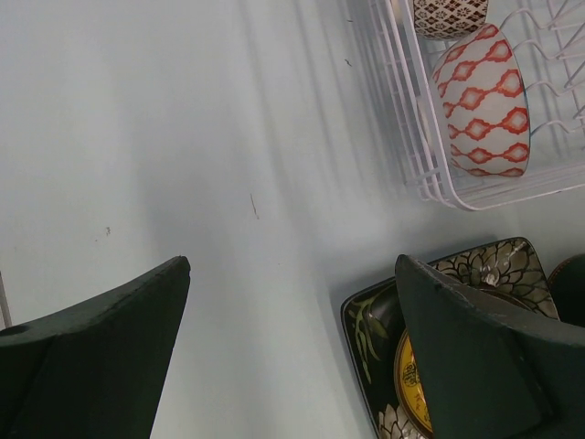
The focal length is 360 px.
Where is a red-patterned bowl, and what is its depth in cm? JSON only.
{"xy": [476, 75], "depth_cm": 24.1}
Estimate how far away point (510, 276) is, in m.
0.345
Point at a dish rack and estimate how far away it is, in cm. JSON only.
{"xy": [543, 29], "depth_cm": 36.9}
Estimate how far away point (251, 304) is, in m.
0.346
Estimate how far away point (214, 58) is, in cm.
35.4
